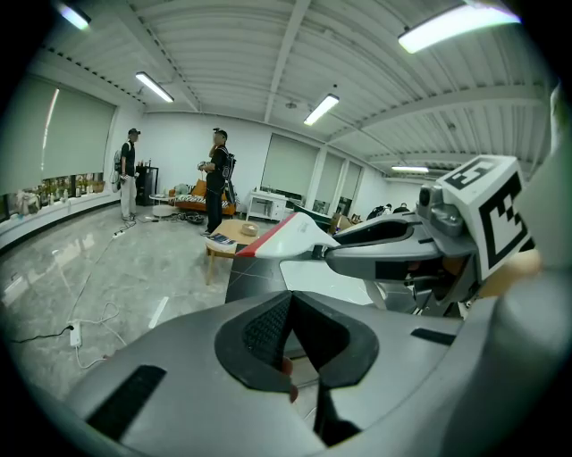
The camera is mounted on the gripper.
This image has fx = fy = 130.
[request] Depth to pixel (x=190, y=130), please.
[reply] 106.7 inches.
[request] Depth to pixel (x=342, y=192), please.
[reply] 179.7 inches.
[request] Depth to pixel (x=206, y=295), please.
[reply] 41.7 inches.
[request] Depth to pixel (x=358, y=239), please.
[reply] 5.7 inches.
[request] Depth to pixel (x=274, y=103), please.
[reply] 90.1 inches.
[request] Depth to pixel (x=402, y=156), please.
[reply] 111.0 inches.
